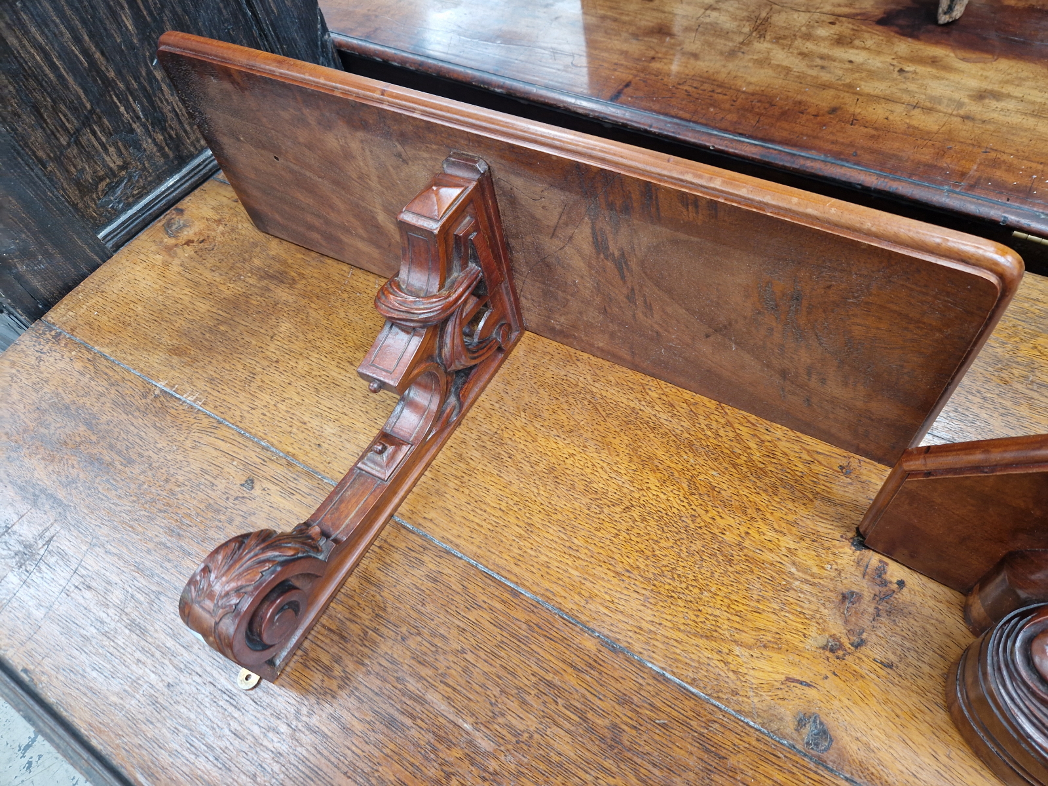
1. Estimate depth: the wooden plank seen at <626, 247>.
Depth: 70.0 centimetres.
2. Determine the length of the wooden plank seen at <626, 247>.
Around 63.3 centimetres, longest side.
